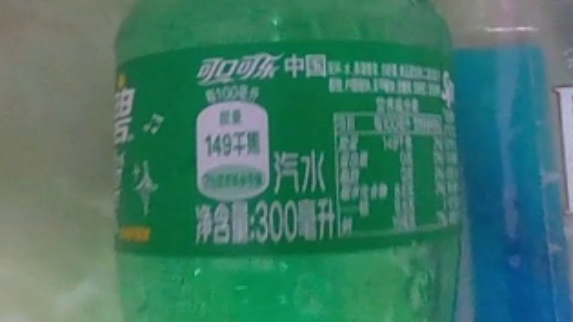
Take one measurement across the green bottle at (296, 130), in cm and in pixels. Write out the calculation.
Actual size: about 5.6 cm
Edges: (115, 130), (453, 130)
Apparent size = 453 - 115 = 338 px
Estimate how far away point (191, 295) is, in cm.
10.5
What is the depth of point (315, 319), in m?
0.104
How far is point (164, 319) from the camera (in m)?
0.107
